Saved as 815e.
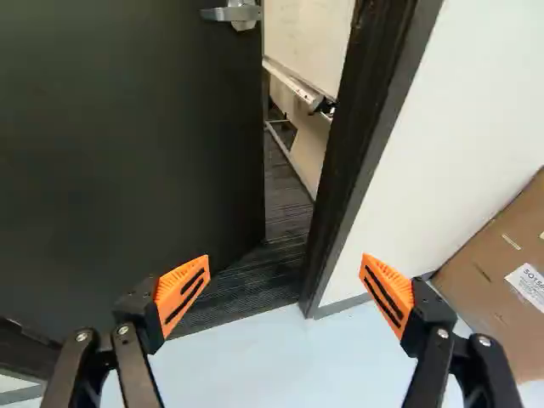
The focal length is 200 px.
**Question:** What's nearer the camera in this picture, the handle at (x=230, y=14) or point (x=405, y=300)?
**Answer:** Point (x=405, y=300)

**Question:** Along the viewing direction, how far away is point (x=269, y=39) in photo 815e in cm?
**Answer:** Approximately 163.1 cm

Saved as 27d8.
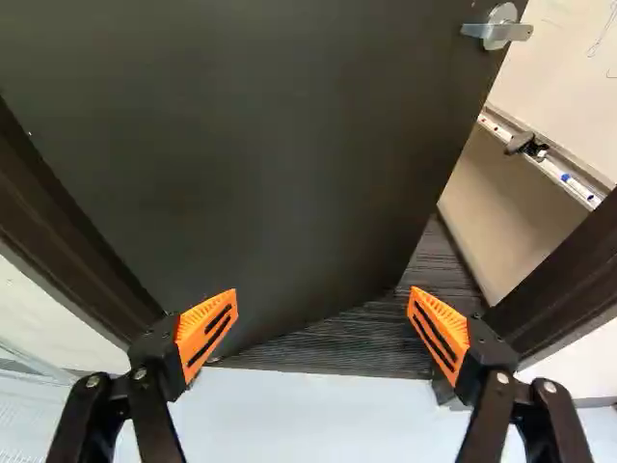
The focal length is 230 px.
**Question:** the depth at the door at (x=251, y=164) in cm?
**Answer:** Approximately 44.9 cm

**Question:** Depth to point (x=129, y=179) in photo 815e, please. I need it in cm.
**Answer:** Approximately 54.7 cm

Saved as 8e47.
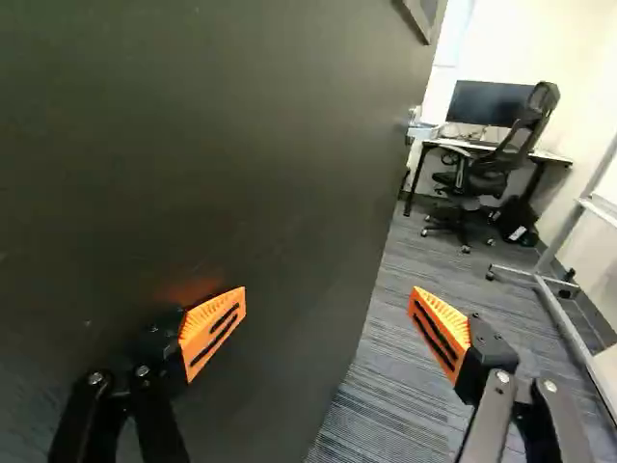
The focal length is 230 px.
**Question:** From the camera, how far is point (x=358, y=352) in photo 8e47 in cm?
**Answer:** Approximately 111.6 cm

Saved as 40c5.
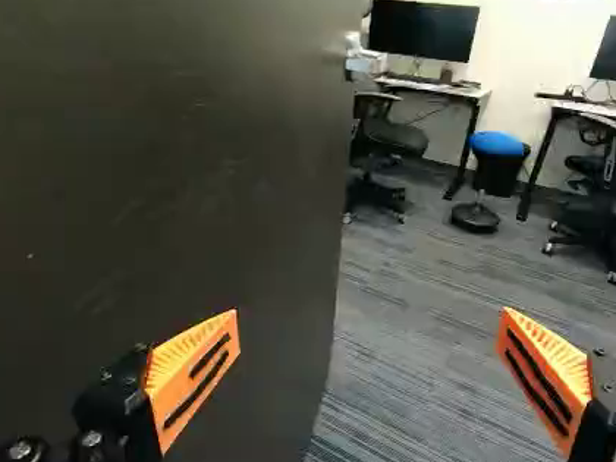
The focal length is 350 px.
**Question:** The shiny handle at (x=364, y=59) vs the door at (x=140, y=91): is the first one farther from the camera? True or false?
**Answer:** True

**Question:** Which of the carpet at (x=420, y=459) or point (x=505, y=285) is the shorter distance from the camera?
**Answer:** The carpet at (x=420, y=459)

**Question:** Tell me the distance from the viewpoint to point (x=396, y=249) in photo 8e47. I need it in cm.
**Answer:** Approximately 194.6 cm

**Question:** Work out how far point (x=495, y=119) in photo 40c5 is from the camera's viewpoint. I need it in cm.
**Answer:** Approximately 263.7 cm

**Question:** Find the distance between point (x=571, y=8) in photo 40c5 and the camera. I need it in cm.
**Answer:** Approximately 211.9 cm

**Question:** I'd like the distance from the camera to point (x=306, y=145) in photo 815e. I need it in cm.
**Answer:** Approximately 162.3 cm

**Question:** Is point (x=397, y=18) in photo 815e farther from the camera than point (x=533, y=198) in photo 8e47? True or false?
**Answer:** False

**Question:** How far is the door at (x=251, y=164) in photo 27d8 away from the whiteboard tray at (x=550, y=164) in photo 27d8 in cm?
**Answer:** Approximately 99.2 cm

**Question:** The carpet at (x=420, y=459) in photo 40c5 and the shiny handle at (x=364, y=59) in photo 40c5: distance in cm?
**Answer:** Approximately 104.2 cm

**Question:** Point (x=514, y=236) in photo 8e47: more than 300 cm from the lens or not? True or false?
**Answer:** False

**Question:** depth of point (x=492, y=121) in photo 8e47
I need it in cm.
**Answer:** Approximately 214.0 cm

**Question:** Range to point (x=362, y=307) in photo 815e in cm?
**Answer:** Approximately 95.8 cm

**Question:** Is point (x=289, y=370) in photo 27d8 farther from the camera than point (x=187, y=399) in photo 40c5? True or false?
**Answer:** True

